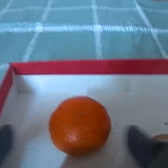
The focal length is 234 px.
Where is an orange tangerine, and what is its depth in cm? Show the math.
Location: (80, 126)
Edges: (53, 111), (106, 141)
Span in pixels = sqrt((106 - 53)^2 + (141 - 111)^2) = 61 px
True span ≈ 4.2 cm
Depth = focal length * true span / span in pixels = 234 * 4.2 / 61 = 16.1 cm
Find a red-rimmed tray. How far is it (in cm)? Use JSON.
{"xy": [139, 66], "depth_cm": 21.7}
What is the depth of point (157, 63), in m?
0.216
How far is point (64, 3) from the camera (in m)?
0.464
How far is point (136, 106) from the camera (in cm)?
20.7
